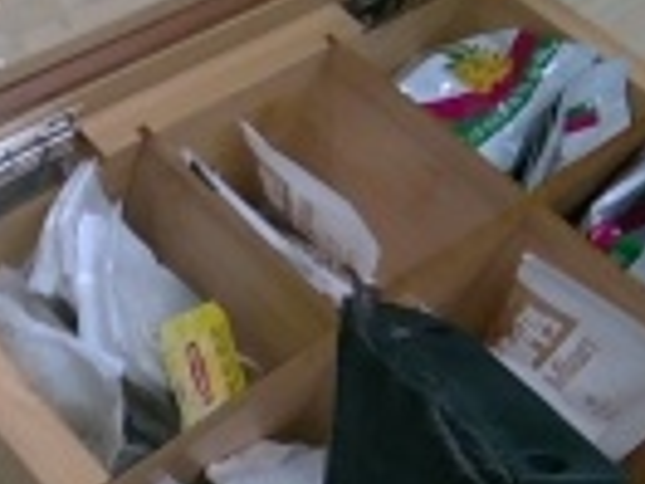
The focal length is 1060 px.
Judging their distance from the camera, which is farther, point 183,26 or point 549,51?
point 549,51

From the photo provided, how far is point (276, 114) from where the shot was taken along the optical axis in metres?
0.300

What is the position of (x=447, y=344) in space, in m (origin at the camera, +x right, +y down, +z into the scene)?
(0.010, 0.009, 0.097)

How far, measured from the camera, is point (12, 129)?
24.1 cm

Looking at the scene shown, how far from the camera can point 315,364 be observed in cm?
23.8

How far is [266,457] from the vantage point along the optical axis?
0.771 feet

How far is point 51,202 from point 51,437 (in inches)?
2.61

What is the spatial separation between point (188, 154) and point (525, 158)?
103 mm

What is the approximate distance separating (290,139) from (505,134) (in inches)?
2.40

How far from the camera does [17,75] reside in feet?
0.776

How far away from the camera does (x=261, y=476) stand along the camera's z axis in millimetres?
224

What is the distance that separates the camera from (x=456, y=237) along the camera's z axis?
297mm

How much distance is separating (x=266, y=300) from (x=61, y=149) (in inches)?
2.37

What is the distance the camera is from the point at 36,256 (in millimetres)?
230

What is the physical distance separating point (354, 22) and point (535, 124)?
0.193 feet

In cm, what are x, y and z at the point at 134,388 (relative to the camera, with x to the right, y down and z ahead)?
(-4.0, 3.1, 22.3)

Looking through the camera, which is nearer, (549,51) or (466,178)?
(466,178)

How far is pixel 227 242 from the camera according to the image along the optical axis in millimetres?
253

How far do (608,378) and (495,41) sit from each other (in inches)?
4.69

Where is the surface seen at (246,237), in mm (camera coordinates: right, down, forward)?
(-18, -1, 250)
